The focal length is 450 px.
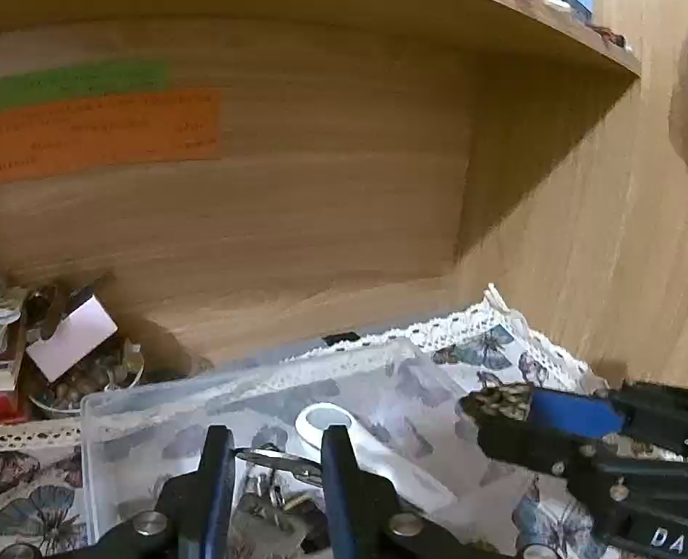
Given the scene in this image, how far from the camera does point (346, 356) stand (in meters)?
0.432

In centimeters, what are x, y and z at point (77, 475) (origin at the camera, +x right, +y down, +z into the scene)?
(-19.3, 14.2, 26.0)

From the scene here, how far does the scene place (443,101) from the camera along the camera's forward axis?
487mm

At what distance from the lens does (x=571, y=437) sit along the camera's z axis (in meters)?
0.149

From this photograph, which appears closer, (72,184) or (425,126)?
(72,184)

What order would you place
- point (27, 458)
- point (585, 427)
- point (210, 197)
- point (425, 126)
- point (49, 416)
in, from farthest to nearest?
point (425, 126) → point (210, 197) → point (49, 416) → point (27, 458) → point (585, 427)

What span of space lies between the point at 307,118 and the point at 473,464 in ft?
1.139

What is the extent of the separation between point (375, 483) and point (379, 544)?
21mm

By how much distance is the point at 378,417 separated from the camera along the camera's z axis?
0.381 m

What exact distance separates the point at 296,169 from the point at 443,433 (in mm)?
283

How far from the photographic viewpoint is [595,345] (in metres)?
0.418

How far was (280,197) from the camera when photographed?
0.432m

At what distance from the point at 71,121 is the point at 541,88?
0.463 meters

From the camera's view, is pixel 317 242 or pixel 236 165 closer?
pixel 236 165

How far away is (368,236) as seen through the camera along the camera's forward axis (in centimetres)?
51.0

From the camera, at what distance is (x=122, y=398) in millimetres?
264

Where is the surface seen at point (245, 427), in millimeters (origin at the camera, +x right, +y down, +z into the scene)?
(-80, 122, 347)
